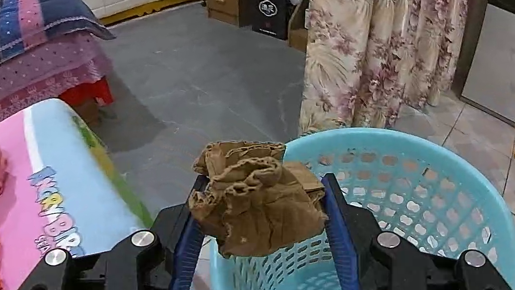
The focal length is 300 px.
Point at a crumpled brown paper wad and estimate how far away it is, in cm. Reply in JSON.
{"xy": [259, 202], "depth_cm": 8.9}
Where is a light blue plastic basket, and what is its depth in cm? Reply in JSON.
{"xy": [474, 207], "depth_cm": 22.6}
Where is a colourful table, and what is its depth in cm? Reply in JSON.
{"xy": [69, 189], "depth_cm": 23.7}
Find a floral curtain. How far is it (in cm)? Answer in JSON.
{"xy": [387, 3], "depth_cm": 66.8}
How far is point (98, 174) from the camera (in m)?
0.27
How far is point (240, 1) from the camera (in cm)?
189.9
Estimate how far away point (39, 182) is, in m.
0.23
